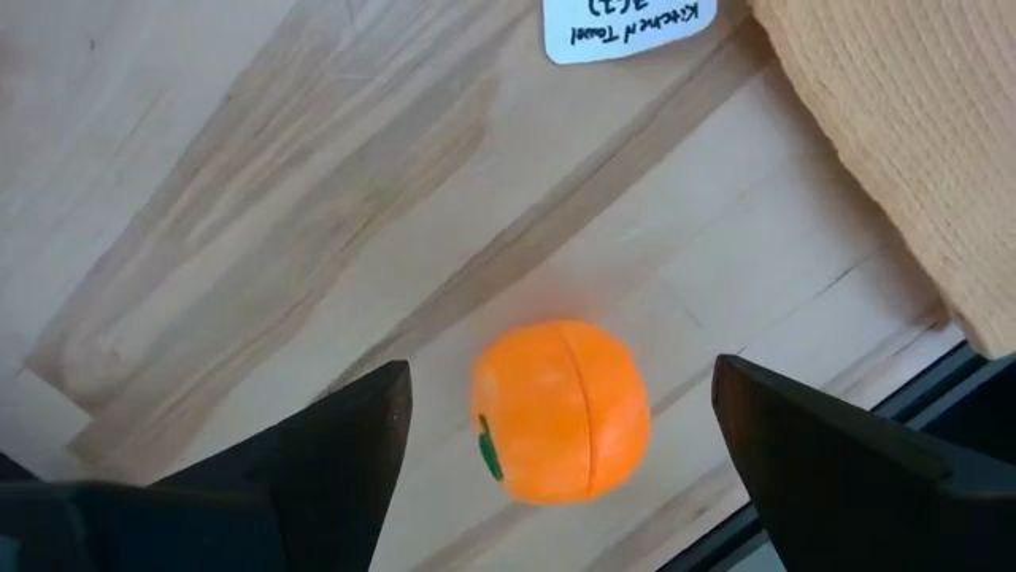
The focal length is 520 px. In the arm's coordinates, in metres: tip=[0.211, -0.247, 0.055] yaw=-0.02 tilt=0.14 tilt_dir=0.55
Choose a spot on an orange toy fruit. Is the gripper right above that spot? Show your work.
Orange toy fruit: pixel (559, 412)
Spot straight below the gripper: (531, 318)
Error right in the image ≈ 0.004 m
Error up in the image ≈ -0.017 m
Image right, in the arm's axes = (cos(yaw), sin(yaw)) = (cos(-0.02), sin(-0.02)) = (1.000, -0.020)
Image up, in the arm's axes = (-sin(yaw), cos(yaw)) = (0.020, 1.000)
Move = error right · image right + error up · image up = 0.004 · (1.000, -0.020) + (-0.017) · (0.020, 1.000) = (0.004, -0.017) m
Goal = tip + move = (0.211, -0.247) + (0.004, -0.017) = (0.215, -0.264) m
Distance to move = √(0.004² + (-0.017)²) = 0.017 m
Lined up (within 0.02 m)? 0.017 < 0.02, so yes
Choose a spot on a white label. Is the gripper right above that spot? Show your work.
White label: pixel (629, 26)
Spot straight below the gripper: (531, 318)
Error right in the image ≈ 0.031 m
Error up in the image ≈ 0.083 m
Image right, in the arm's axes = (cos(yaw), sin(yaw)) = (cos(-0.02), sin(-0.02)) = (1.000, -0.020)
Image up, in the arm's axes = (-sin(yaw), cos(yaw)) = (0.020, 1.000)
Move = error right · image right + error up · image up = 0.031 · (1.000, -0.020) + 0.083 · (0.020, 1.000) = (0.033, 0.082) m
Goal = tip + move = (0.211, -0.247) + (0.033, 0.082) = (0.244, -0.165) m
Distance to move = √(0.033² + 0.082²) = 0.088 m
Lined up (within 0.02 m)? 0.088 ≥ 0.02, so no
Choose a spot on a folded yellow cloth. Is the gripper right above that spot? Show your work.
Folded yellow cloth: pixel (896, 151)
Spot straight below the gripper: (531, 318)
Error right in the image ≈ 0.109 m
Error up in the image ≈ 0.046 m
Image right, in the arm's axes = (cos(yaw), sin(yaw)) = (cos(-0.02), sin(-0.02)) = (1.000, -0.020)
Image up, in the arm's axes = (-sin(yaw), cos(yaw)) = (0.020, 1.000)
Move = error right · image right + error up · image up = 0.109 · (1.000, -0.020) + 0.046 · (0.020, 1.000) = (0.110, 0.044) m
Goal = tip + move = (0.211, -0.247) + (0.110, 0.044) = (0.321, -0.203) m
Distance to move = √(0.110² + 0.044²) = 0.118 m
Lined up (within 0.02 m)? 0.118 ≥ 0.02, so no
